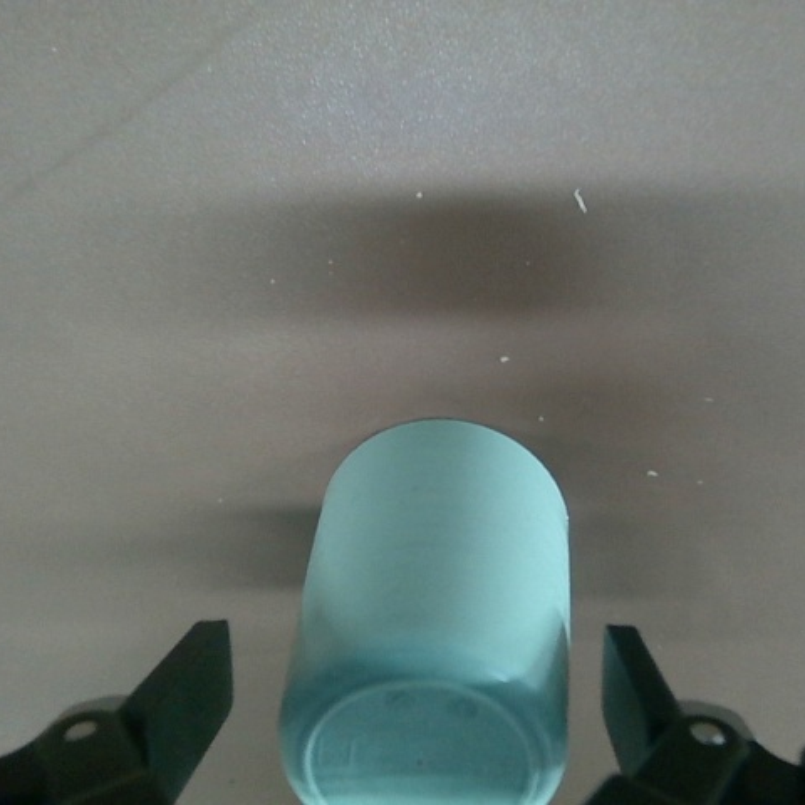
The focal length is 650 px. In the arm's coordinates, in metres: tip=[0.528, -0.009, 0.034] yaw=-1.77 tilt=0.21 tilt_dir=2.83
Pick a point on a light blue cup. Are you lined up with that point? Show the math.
Light blue cup: at (426, 691)
Spot straight below the gripper: (424, 641)
Gap right in the image ≈ 0.004 m
Gap up in the image ≈ 0.025 m, after correcting for the viewing angle (in raw pixels, the point is below the landing spot)
Image right, in the arm's axes = (cos(yaw), sin(yaw)) = (cos(-1.77), sin(-1.77)) = (-0.198, -0.980)
Image up, in the arm's axes = (-sin(yaw), cos(yaw)) = (0.980, -0.198)
Move = gap right * image right + gap up * image up = 0.004 * (-0.198, -0.980) + 0.025 * (0.980, -0.198) = (0.024, -0.009) m
Goal = tip + move = (0.528, -0.009) + (0.024, -0.009) = (0.552, -0.018) m
Length of the move = sqrt(0.024^2 + (-0.009)^2) = 0.026 m
Lined up (within 0.02 m)? 0.026 >= 0.02, so no
